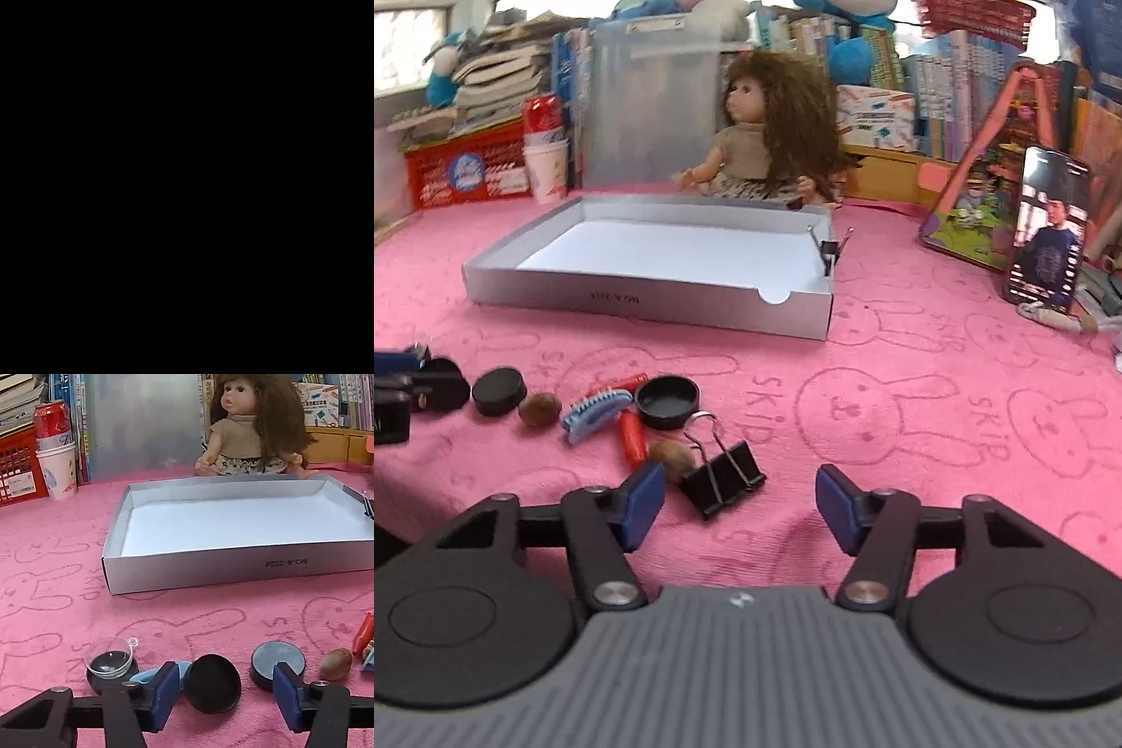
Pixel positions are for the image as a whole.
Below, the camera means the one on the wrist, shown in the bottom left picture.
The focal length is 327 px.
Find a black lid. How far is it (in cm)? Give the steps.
Position in the image: (212, 684)
Edge pixels: (191, 663), (234, 706)
Apparent size = √((234 - 191)² + (706 - 663)²) = 61 px
Actual size ≈ 3.3 cm
Distance from the camera = focal length · actual size / apparent size = 327 · 3.3 / 61 = 17.7 cm
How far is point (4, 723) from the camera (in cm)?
6.7
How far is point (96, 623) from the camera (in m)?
0.24
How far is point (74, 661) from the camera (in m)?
0.20
